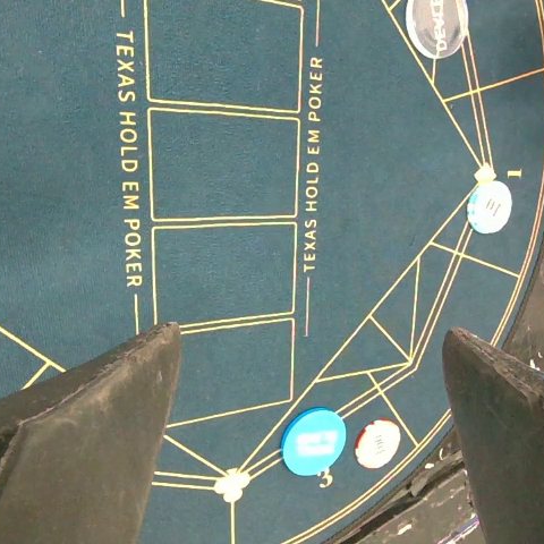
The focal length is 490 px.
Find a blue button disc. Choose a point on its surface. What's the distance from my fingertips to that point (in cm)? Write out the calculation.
Where the fingertips would meet: pixel (308, 334), depth ≈ 14.9 cm
Blue button disc: pixel (313, 441), depth ≈ 34.7 cm
Forward = object depth − fingertip depth = 34.7 − 14.9 = 19.8 cm
Right of the fingertips ≈ 0.0 cm
Down from the fingertips ≈ 9.9 cm
Distance = √(forward² + right² + down²) = √(19.8² + 0.0² + 9.9²) = 22.1 cm
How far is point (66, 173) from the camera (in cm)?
24.4
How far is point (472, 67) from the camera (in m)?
0.350
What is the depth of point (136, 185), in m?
0.261
